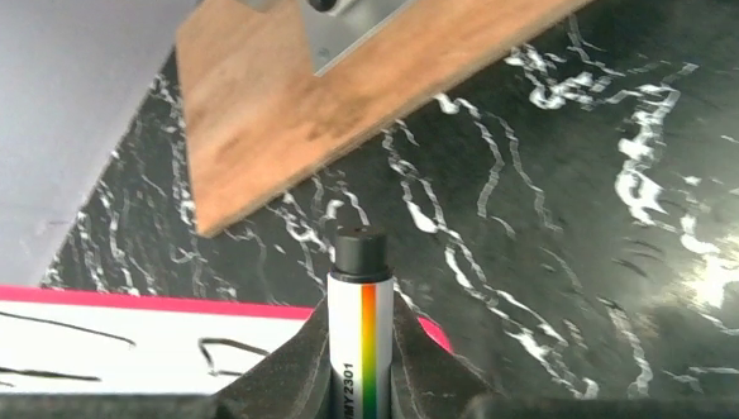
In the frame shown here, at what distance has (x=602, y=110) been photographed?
274 mm

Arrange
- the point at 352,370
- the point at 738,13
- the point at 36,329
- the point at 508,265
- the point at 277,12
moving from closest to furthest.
the point at 352,370 < the point at 36,329 < the point at 738,13 < the point at 508,265 < the point at 277,12

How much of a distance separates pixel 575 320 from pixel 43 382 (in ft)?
0.784

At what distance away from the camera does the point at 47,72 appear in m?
0.555

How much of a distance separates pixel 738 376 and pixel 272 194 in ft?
1.039

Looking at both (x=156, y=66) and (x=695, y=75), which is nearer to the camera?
(x=695, y=75)

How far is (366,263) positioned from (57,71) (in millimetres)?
578

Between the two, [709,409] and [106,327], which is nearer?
[709,409]

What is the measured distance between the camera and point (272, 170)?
1.379 feet

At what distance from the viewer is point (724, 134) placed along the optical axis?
9.35 inches

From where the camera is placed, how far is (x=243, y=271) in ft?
1.464

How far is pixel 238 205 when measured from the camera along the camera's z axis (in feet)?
1.457

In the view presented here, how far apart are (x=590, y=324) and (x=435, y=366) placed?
0.197 metres

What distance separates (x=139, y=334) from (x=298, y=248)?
0.183 metres

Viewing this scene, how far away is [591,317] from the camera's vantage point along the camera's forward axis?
10.33 inches

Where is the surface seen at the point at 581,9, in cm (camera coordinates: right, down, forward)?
(11.1, -10.4, 28.9)

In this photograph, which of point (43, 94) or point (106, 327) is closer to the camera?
point (106, 327)

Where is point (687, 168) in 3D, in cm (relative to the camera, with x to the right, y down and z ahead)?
(14.3, -1.8, 24.5)

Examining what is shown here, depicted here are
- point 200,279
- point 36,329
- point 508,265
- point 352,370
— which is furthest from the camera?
point 200,279

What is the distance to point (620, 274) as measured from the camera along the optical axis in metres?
0.257

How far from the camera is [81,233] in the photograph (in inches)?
26.44

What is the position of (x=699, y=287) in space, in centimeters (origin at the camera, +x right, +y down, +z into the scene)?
(14.3, 3.4, 23.5)

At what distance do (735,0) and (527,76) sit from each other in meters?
0.099
